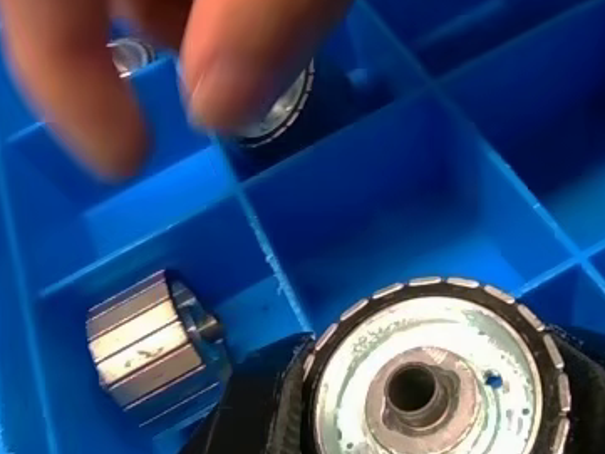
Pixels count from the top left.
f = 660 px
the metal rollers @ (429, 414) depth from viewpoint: 8.5 cm.
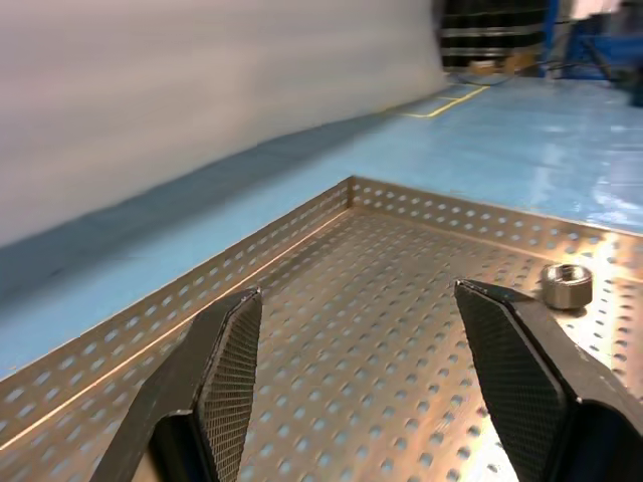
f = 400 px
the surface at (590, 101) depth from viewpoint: 86.8 cm.
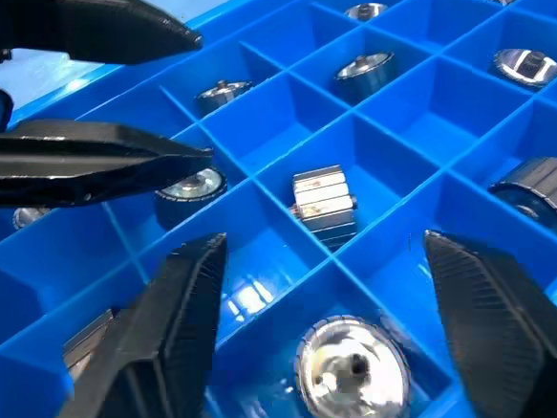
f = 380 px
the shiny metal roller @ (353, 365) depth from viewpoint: 11.4 cm.
